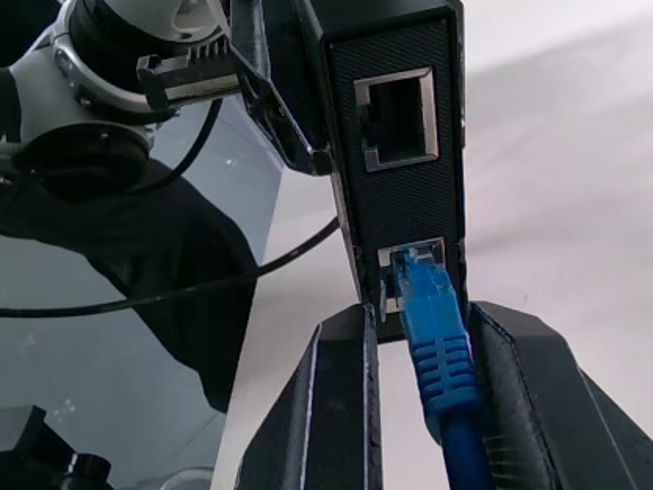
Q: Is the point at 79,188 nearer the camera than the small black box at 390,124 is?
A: No
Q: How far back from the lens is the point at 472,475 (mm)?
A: Around 67 mm
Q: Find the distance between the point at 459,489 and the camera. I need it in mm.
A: Around 67 mm
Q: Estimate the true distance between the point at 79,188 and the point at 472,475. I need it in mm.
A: Around 295 mm
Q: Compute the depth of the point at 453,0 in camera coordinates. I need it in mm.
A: Around 99 mm
